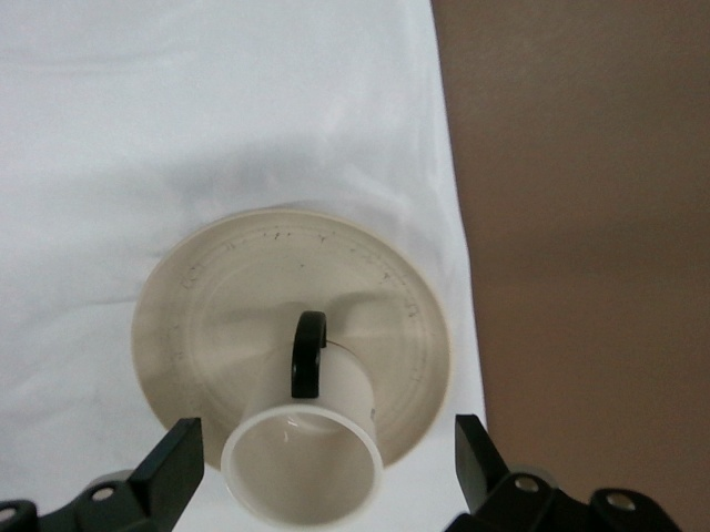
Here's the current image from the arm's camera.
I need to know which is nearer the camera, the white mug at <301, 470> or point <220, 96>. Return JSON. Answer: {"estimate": "point <220, 96>"}
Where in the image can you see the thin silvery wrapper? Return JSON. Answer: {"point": null}
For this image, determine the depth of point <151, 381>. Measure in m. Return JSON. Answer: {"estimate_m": 0.314}
